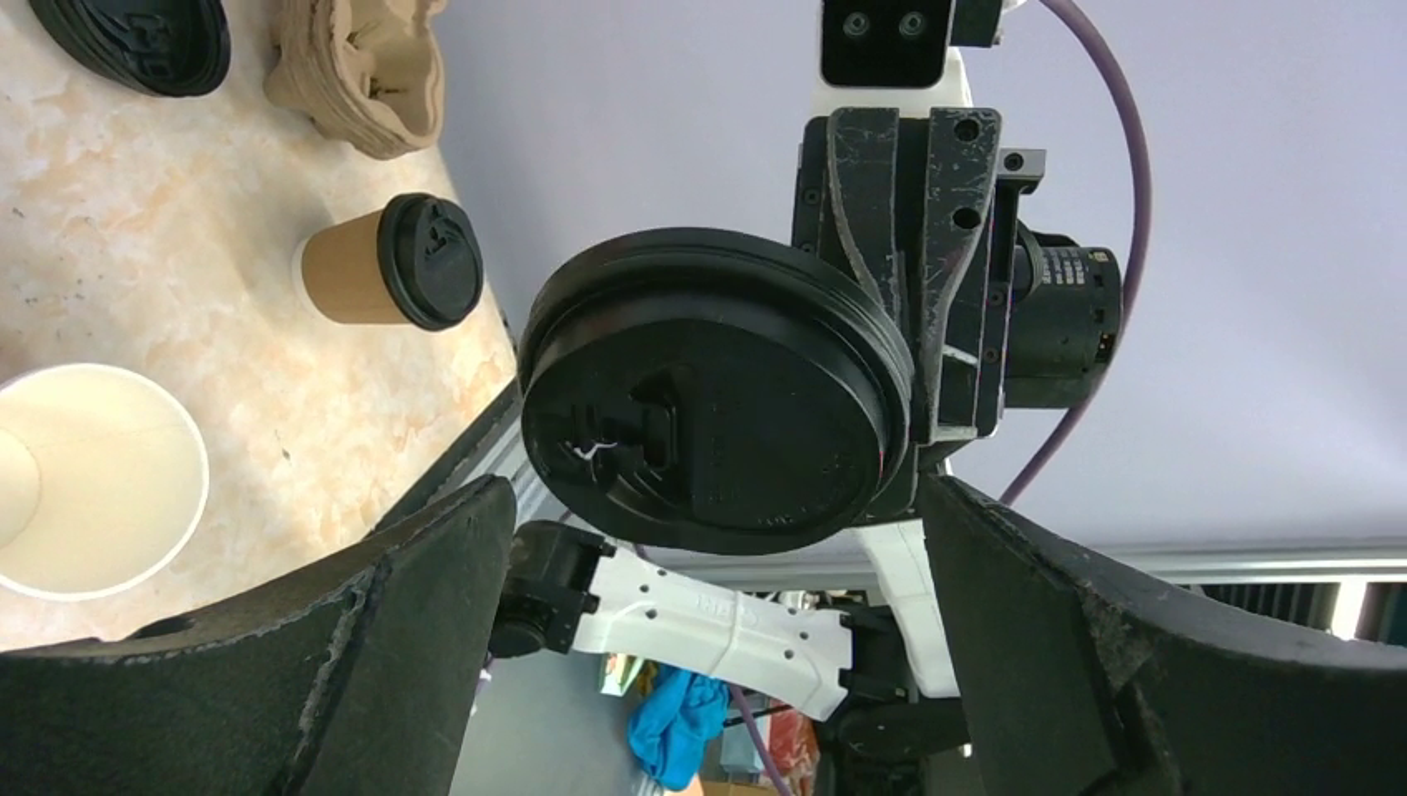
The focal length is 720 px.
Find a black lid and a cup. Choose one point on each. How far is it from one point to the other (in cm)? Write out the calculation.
Black lid: at (427, 244), depth: about 45.1 cm
Cup: at (105, 465), depth: about 31.9 cm
Offset across the image: about 15.8 cm
Depth offset = 45.1 - 31.9 = 13.2 cm
Straight-line distance = sqrt(offset across the image^2 + depth offset^2) = sqrt(15.8^2 + 13.2^2) = 20.6 cm
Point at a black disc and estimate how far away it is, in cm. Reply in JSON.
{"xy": [715, 372], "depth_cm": 13.8}
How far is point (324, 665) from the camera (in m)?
0.08
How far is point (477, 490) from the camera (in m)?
0.13
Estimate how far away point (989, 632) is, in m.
0.11
